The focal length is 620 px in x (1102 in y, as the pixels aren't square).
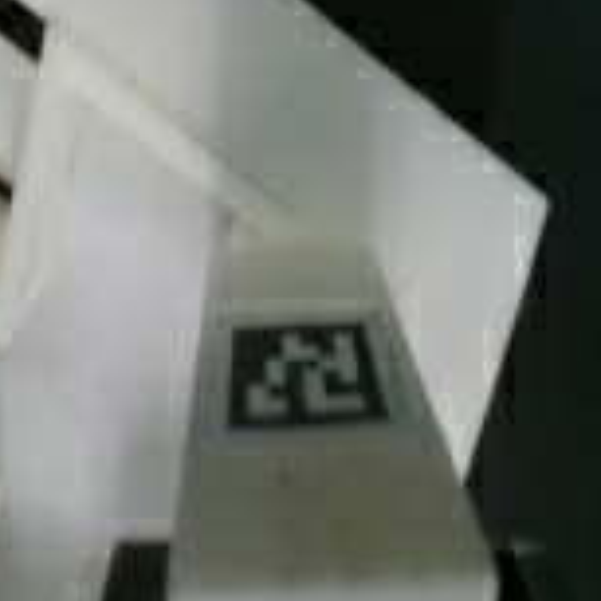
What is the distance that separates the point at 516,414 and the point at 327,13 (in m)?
0.072

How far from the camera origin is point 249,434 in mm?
74

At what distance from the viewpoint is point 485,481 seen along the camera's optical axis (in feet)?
0.516

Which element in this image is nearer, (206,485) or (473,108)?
(206,485)

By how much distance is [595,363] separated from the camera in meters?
0.154

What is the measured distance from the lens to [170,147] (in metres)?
0.111

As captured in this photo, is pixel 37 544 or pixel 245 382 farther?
pixel 37 544

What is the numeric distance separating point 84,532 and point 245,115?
78mm

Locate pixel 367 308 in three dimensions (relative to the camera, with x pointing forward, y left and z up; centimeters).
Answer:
(9.2, -1.0, -0.1)

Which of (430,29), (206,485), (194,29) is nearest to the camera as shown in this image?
(206,485)

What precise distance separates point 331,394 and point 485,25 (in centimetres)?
8.0

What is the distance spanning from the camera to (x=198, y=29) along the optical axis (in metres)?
0.106

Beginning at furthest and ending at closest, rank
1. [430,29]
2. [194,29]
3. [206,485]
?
[430,29] > [194,29] > [206,485]

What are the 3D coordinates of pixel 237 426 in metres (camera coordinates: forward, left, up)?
(0.074, 0.008, -0.008)

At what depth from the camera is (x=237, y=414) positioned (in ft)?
0.250

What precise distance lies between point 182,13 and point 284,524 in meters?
0.061

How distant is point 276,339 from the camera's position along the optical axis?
87 mm

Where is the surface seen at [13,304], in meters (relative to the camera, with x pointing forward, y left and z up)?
(0.115, 0.054, 0.000)

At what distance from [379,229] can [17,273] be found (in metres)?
0.067

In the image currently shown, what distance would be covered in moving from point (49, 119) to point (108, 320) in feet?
0.125

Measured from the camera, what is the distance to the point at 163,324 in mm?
143

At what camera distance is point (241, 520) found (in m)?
0.065

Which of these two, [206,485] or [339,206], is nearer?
[206,485]
